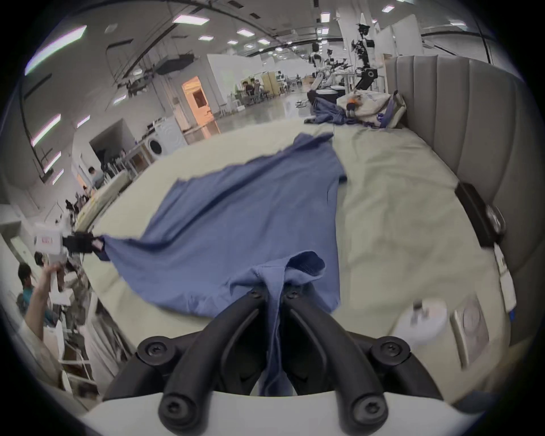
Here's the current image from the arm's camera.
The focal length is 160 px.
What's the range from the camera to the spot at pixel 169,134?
2416 millimeters
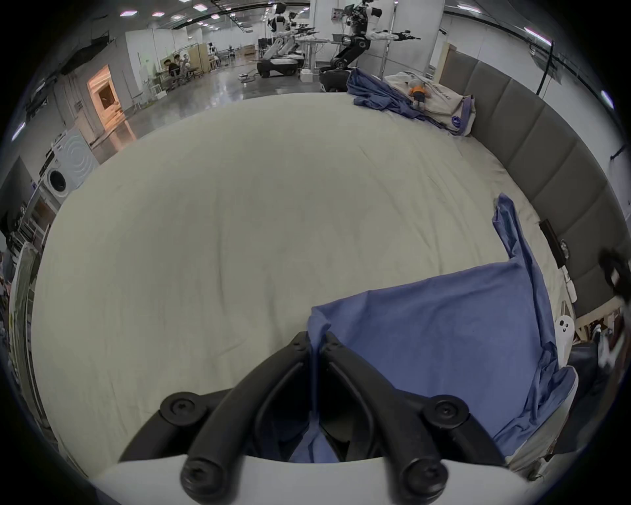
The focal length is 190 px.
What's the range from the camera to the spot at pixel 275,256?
215 millimeters
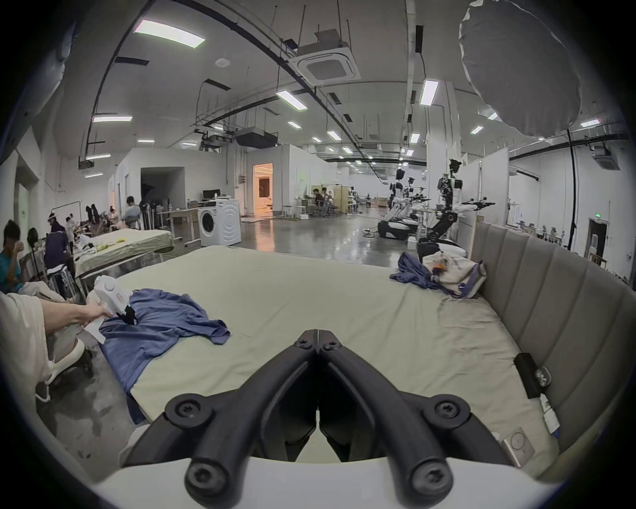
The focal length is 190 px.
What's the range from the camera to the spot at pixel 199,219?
2934 millimeters
